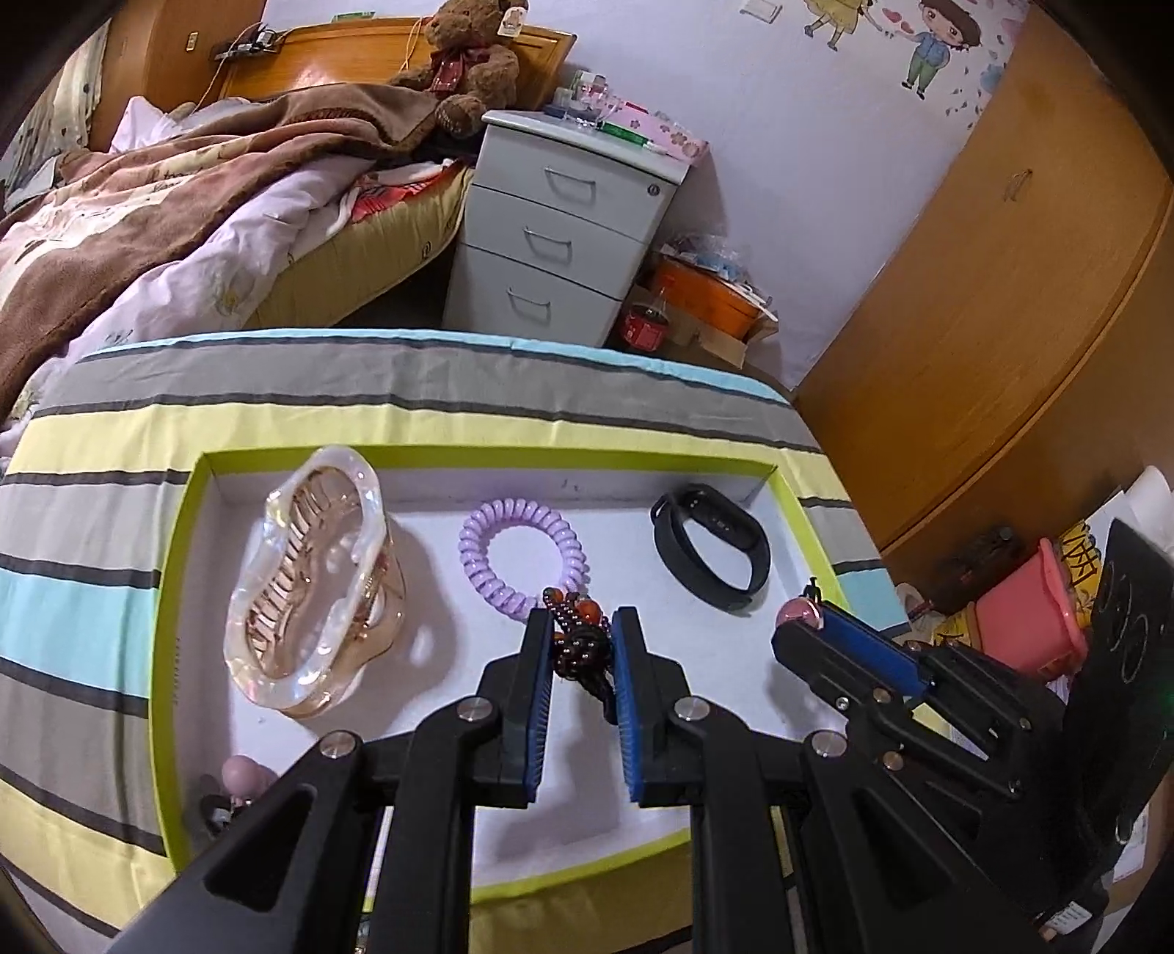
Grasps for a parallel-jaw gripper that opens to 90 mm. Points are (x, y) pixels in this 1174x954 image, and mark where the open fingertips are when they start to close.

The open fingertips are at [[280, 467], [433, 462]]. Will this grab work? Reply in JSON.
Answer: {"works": false, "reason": "slips"}

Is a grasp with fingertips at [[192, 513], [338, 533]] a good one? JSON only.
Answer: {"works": false, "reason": "blocked"}

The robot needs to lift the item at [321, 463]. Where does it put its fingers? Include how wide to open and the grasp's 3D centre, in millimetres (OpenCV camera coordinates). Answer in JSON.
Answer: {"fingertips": [[241, 568], [421, 615]], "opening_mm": 69, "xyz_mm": [-85, 29, 132]}

